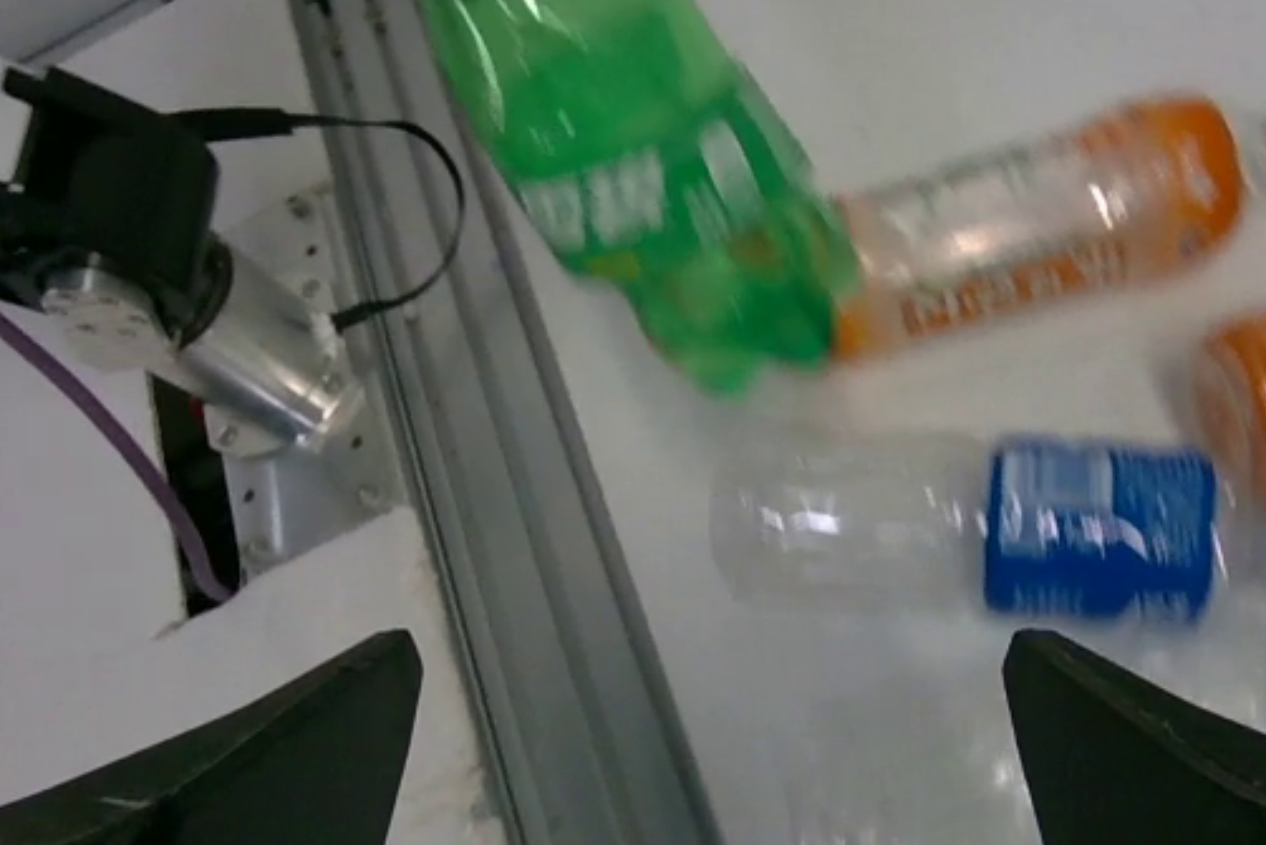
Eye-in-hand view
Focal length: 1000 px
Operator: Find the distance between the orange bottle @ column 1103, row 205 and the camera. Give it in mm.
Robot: 349 millimeters
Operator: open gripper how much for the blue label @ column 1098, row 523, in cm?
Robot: 6.7 centimeters
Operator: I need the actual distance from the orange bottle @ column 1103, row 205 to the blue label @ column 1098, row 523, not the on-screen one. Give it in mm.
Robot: 119 millimeters
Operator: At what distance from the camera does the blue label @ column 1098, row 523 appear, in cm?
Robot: 31.0 centimeters
